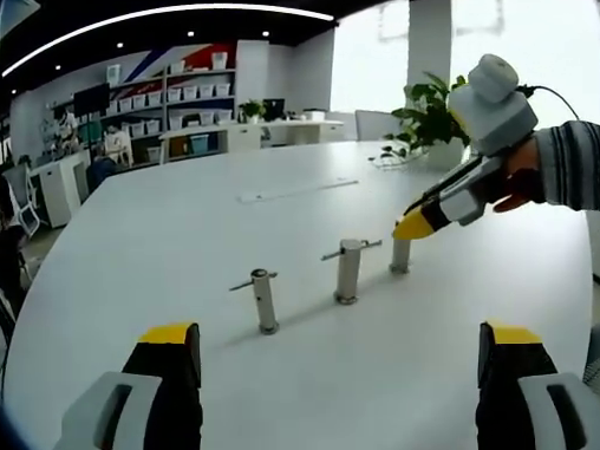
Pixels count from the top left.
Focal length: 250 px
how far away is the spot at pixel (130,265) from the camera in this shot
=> 0.29 meters
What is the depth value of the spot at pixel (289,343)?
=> 0.20 meters
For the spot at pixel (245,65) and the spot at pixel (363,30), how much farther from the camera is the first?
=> 1.57 meters
